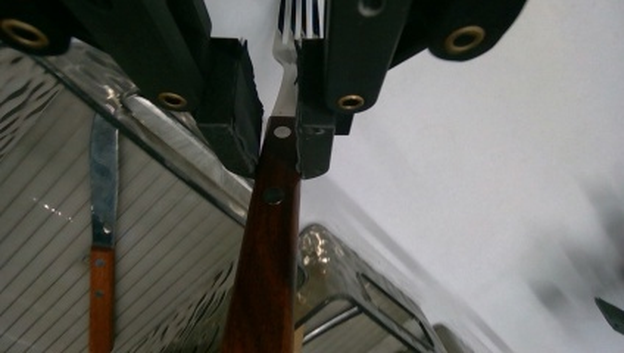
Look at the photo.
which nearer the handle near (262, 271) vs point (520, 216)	The handle near (262, 271)
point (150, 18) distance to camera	0.05 metres
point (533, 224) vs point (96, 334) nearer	Point (96, 334)
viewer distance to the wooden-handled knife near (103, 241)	0.21 metres
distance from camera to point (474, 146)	0.24 metres
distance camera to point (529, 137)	0.24 metres
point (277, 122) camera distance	0.10 metres
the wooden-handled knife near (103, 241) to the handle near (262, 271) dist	0.19 metres
